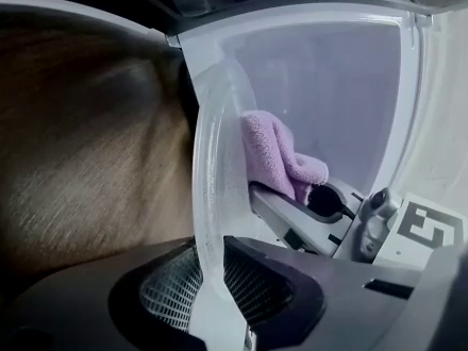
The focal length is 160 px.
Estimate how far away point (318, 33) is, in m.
0.225
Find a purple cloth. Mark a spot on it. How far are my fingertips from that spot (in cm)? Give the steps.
Where the fingertips would meet: at (224, 233), depth ≈ 11.0 cm
Purple cloth: at (288, 172), depth ≈ 13.7 cm
Ahead = object depth − fingertip depth = 13.7 − 11.0 = 2.7 cm
Right of the fingertips ≈ 6.0 cm
Down from the fingertips ≈ -4.1 cm
Distance = √(ahead² + right² + down²) = √(2.7² + 6.0² + (-4.1)²) = 7.8 cm
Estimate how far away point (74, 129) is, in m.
0.060
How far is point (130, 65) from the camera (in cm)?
9.4
